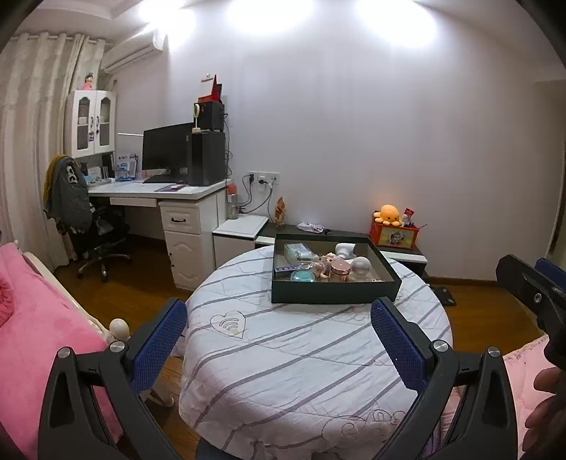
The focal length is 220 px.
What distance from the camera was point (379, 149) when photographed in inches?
55.95

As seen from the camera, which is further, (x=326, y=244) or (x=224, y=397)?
(x=326, y=244)

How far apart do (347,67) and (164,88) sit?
154.9cm

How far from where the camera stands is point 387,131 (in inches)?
53.62

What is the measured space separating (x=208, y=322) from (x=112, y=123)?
2.493 m

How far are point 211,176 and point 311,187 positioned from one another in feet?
2.354

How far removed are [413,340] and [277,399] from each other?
0.248 meters

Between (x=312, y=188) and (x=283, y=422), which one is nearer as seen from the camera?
(x=283, y=422)

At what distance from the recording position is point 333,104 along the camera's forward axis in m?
1.364

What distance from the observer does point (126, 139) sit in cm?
173.2

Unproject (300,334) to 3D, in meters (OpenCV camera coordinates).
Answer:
(0.031, 0.178, 0.349)

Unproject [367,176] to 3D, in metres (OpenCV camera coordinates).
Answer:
(0.617, -0.387, 1.507)

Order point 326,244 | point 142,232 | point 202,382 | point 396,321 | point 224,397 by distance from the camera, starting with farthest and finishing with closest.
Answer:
point 142,232, point 326,244, point 202,382, point 224,397, point 396,321

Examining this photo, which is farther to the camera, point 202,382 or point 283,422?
point 202,382

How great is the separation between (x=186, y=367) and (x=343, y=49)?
189.8 cm

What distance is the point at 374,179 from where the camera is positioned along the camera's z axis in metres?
1.502

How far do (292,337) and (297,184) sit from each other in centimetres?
138.0

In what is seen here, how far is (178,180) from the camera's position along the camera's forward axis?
1490 mm

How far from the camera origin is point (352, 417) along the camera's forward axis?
200 millimetres

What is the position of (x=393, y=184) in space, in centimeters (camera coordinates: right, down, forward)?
(81.9, -34.0, 148.8)

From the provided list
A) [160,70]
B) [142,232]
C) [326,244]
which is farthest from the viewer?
[142,232]

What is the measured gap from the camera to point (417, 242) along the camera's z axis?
1.593 meters

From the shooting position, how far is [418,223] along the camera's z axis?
1541 millimetres
